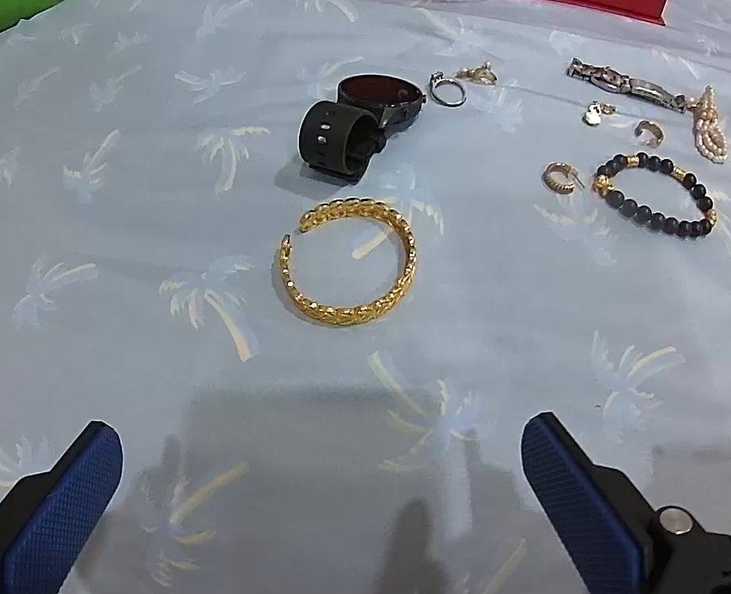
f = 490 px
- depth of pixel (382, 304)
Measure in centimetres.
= 19.0
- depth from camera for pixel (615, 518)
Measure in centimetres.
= 7.2
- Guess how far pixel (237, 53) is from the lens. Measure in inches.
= 11.9
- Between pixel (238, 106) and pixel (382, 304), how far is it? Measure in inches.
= 6.3
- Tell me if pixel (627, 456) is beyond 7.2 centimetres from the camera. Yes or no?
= yes
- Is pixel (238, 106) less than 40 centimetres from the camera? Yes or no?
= yes
